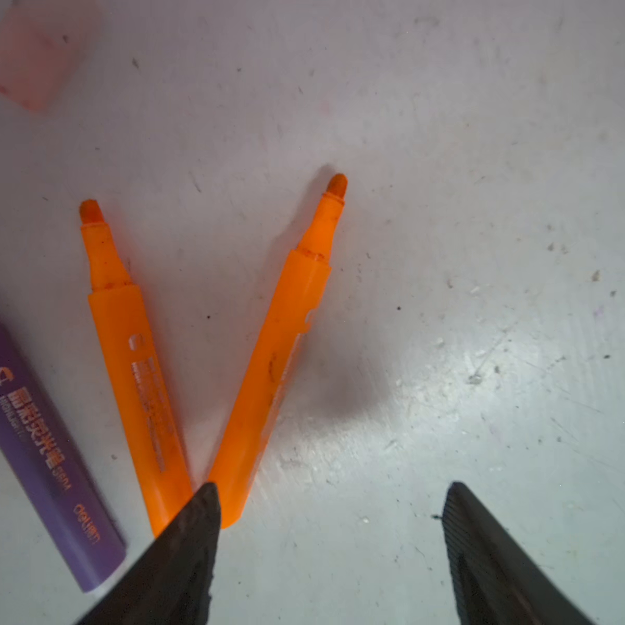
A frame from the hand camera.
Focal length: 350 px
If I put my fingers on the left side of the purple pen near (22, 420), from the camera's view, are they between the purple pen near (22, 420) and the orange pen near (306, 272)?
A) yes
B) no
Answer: B)
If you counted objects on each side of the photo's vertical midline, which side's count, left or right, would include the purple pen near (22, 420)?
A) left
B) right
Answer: A)
